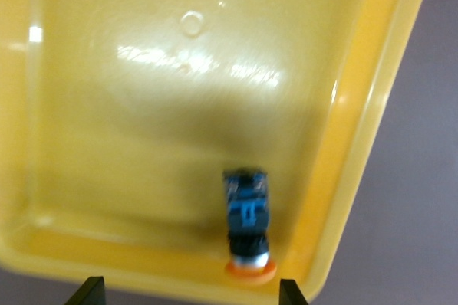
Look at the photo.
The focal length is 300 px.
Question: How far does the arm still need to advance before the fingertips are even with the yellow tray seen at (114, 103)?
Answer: That'd be 6.4 cm.

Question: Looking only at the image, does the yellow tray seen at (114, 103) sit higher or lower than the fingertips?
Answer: The yellow tray seen at (114, 103) is higher in the image.

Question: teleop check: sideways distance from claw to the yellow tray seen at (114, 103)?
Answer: Best guess: 6.1 cm left.

